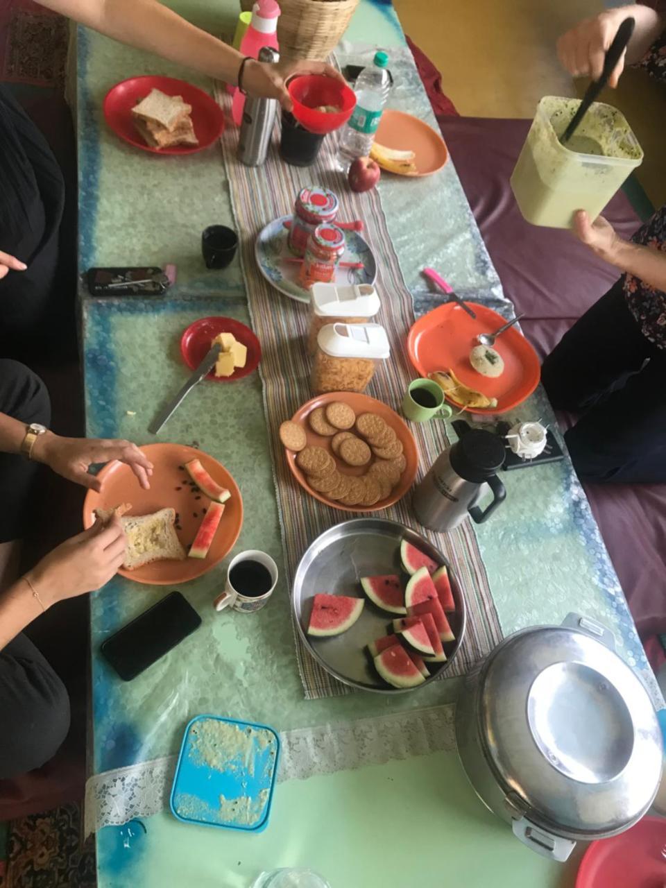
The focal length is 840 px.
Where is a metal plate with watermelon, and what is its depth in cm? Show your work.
Location: (345, 578)
Opposite edges: (357, 519), (370, 690)
Apparent size = √((370 - 357)² + (690 - 519)²) = 171 px
True size ≈ 24.9 cm
Depth = focal length × true size / apparent size = 840 × 24.9 / 171 = 122.3 cm
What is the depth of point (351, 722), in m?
1.133
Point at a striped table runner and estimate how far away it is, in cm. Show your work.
Location: (293, 380)
Opposite edges: (222, 91), (449, 673)
Apparent size = √((449 - 222)² + (673 - 91)²) = 625 px
True size ≈ 107.5 cm
Depth = focal length × true size / apparent size = 840 × 107.5 / 625 = 144.5 cm
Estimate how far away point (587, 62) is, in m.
1.374
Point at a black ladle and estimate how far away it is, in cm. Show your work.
Location: (604, 78)
Opposite edges: (563, 144), (633, 19)
Apparent size = √((633 - 563)² + (144 - 19)²) = 143 px
True size ≈ 20.9 cm
Depth = focal length × true size / apparent size = 840 × 20.9 / 143 = 122.8 cm
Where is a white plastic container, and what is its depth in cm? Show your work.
Location: (573, 162)
Opposite edges: (523, 216), (619, 111)
Apparent size = √((619 - 523)² + (216 - 111)²) = 142 px
True size ≈ 22.1 cm
Depth = focal length × true size / apparent size = 840 × 22.1 / 142 = 130.7 cm
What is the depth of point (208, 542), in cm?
118.7
